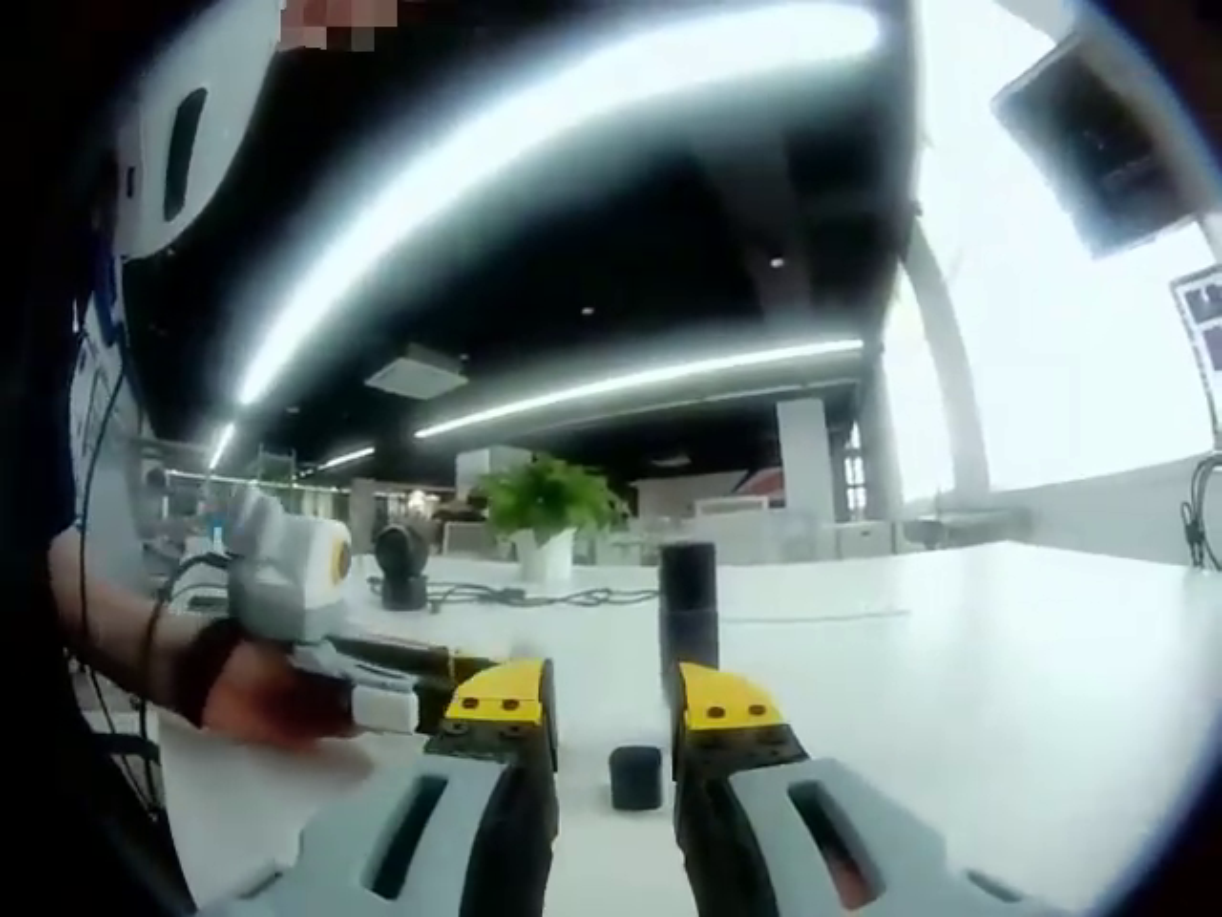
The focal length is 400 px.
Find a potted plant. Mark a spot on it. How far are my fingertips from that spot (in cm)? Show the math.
Where the fingertips would meet: pixel (663, 634), depth ≈ 12.8 cm
Potted plant: pixel (548, 497), depth ≈ 90.9 cm
Ahead = object depth - fingertip depth = 90.9 - 12.8 = 78.1 cm
Right of the fingertips ≈ -19.6 cm
Down from the fingertips ≈ 0.8 cm
Distance = √(ahead² + right² + down²) = √(78.1² + (-19.6)² + 0.8²) = 80.5 cm
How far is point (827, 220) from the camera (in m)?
2.047
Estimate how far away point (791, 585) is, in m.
0.692
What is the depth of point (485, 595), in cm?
66.8
